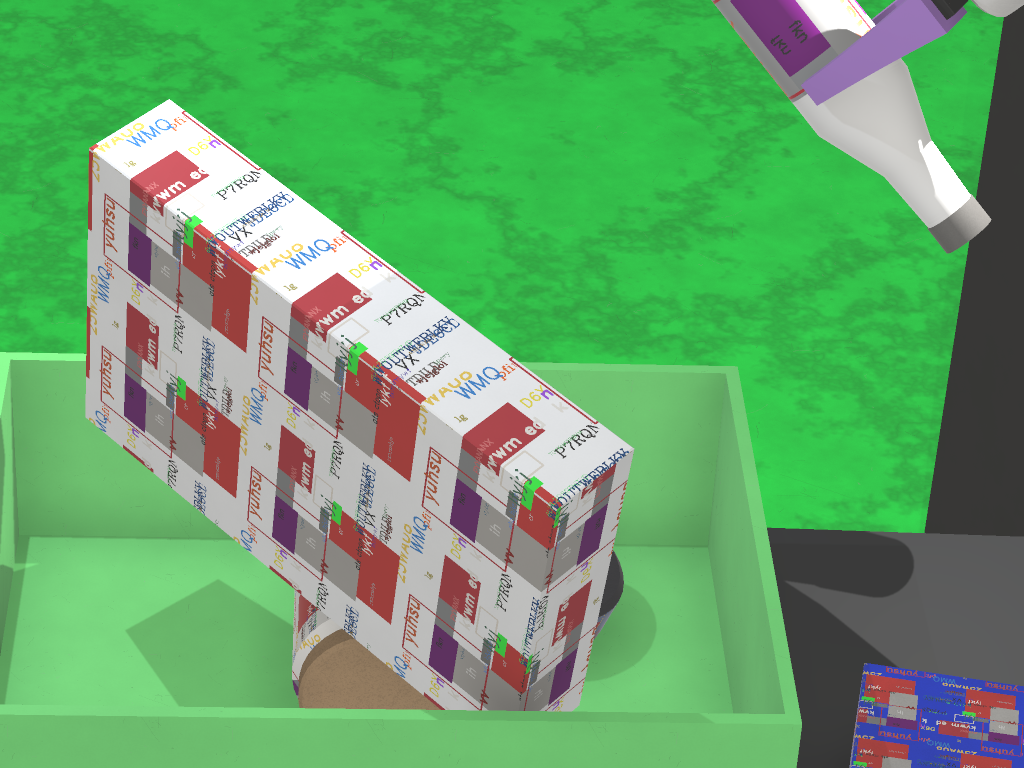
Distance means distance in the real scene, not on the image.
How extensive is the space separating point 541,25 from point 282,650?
2322 millimetres

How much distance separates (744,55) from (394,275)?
247.3 centimetres

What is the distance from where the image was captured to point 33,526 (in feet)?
5.616

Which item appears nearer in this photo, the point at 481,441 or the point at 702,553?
the point at 481,441

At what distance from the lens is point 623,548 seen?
1731 millimetres

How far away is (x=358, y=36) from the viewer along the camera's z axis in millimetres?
3831

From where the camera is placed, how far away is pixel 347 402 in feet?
4.624

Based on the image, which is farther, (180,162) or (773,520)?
(773,520)

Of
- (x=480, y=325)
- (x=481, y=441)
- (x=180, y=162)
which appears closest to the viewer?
(x=481, y=441)

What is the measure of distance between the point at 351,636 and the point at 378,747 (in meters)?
0.107

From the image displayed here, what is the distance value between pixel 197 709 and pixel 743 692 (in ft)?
1.014

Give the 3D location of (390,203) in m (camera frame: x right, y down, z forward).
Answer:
(-0.138, -0.205, 3.498)

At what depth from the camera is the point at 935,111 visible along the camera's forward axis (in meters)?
3.743

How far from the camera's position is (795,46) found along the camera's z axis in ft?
5.313

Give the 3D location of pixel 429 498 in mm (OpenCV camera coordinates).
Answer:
(-38, 52, 1403)

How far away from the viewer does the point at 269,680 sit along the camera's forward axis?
1.620m

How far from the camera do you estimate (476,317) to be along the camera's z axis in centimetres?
330.8

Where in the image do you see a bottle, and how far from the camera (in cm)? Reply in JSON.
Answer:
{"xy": [860, 110], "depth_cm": 162.2}
